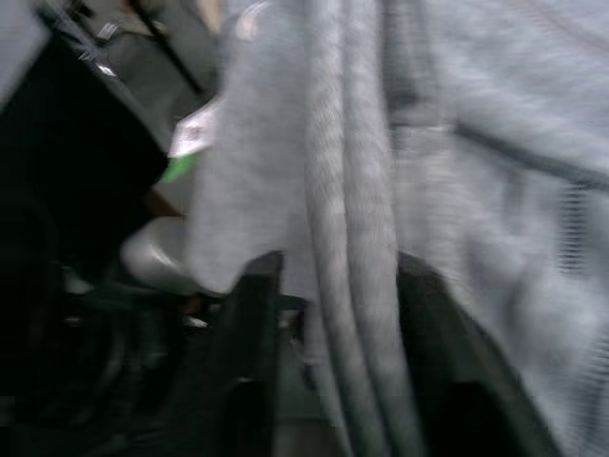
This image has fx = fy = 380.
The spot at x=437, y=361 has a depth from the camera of 62 millimetres.
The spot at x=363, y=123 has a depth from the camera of 78 millimetres.
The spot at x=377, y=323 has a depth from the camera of 69 millimetres.
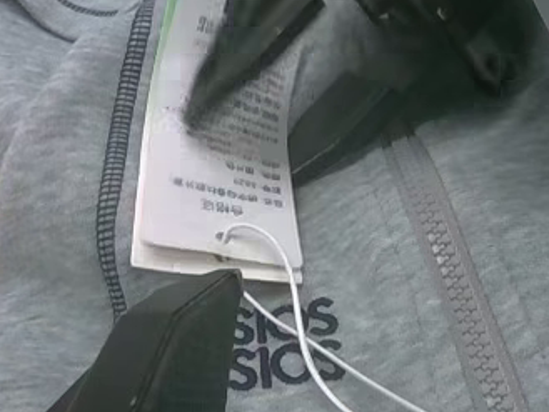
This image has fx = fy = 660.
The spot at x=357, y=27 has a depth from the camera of 209 millimetres.
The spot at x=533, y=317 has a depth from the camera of 155 millimetres.
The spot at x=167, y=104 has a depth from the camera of 187 millimetres.
